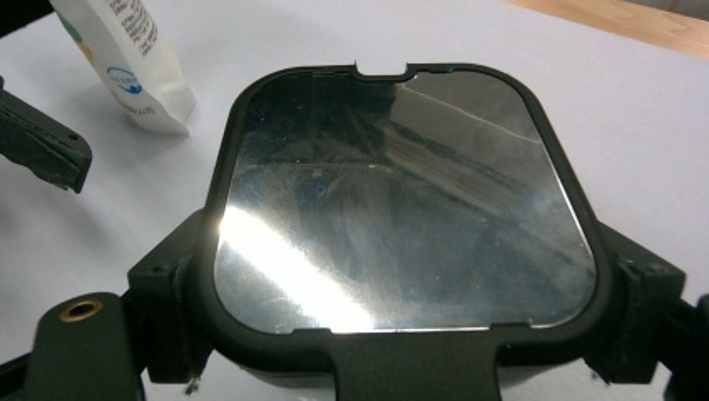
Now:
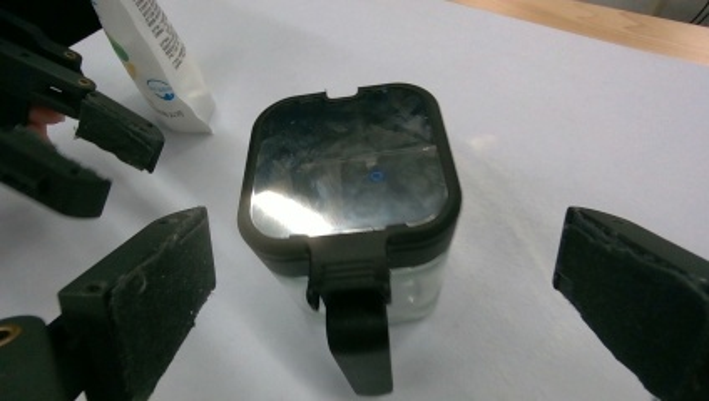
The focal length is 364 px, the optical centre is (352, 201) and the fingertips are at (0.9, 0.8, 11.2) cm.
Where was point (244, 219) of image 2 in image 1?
[201, 286]
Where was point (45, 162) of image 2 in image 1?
out of view
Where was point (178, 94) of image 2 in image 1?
[145, 87]
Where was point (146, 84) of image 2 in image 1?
[106, 73]
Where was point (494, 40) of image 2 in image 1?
[527, 39]
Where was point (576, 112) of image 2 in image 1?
[628, 130]
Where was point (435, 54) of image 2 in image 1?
[459, 51]
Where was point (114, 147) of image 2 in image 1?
[28, 161]
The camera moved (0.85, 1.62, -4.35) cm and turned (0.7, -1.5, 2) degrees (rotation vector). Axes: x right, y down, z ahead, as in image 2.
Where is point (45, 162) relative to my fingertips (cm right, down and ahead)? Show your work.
Same point in image 1: out of view, so can't triangulate
Depth by eye ≈ 13.2 cm
Right of the camera ≈ -11.3 cm
Down from the camera ≈ -1.4 cm
From the fingertips = (right, down, depth) - fingertips = (-11.3, -1.4, 13.2) - (0.9, 0.8, 11.2) = (-12.2, -2.2, 2.0) cm
Is that point where the fingertips would close? no
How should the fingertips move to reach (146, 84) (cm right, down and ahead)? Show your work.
Same point in image 1: (106, 73)
Lens distortion: small
Corrected for the turn = (106, 73) rotated by (-0.7, 1.5, -2) degrees = (116, 88)
Disparity in x = 116 - 146 = -30 px
Pixels from centre = 116 - 352 = -236 px
Depth = (focal length × move right - pixels from centre × move ahead) / disparity = (364 × 0.85 - (-236) × (-4.35)) / (-30) = (309.4 - 1026.6) / (-30) = -717.2 / (-30) = 23.9 cm
Right of the camera ≈ -13.7 cm
Down from the camera ≈ -7.8 cm
From the fingertips = (right, down, depth) - fingertips = (-13.7, -7.8, 23.9) - (0.9, 0.8, 11.2) = (-14.6, -8.6, 12.7) cm
Is that point where the fingertips would close? no
